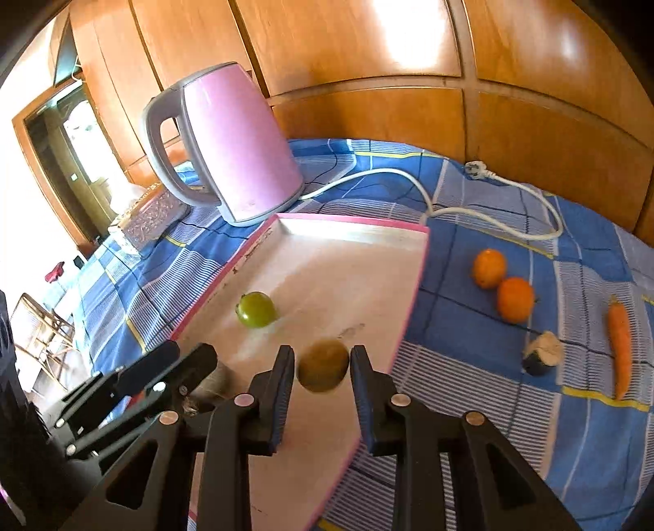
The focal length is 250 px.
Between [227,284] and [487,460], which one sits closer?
[487,460]

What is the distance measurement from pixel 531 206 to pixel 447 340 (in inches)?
9.31

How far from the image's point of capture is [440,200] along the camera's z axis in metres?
0.291

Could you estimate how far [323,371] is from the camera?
0.337 ft

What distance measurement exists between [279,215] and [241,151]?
103mm

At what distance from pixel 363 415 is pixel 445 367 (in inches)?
4.67

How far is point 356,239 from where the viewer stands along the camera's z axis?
0.879 feet

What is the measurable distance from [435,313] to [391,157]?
300 millimetres

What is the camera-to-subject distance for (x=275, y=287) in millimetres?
254

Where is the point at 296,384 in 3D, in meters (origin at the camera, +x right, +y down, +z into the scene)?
(-0.018, 0.076, 0.179)

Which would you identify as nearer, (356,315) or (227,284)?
(356,315)

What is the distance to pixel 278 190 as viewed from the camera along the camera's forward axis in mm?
334

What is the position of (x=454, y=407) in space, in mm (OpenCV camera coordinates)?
(93, 86, 143)

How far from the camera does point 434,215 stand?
25.3 cm

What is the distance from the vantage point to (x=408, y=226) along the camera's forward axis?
22.5 cm

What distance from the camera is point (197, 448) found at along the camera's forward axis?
62mm

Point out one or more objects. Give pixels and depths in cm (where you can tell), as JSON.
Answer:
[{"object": "pink-rimmed tray", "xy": [351, 229], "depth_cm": 26.2}, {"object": "carrot", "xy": [620, 347]}, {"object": "blurred yellow-green fruit", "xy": [323, 364], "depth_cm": 10.4}, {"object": "pink kettle", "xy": [229, 143], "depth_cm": 26.8}, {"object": "green tomato", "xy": [257, 309], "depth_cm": 20.7}]

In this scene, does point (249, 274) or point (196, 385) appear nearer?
point (196, 385)
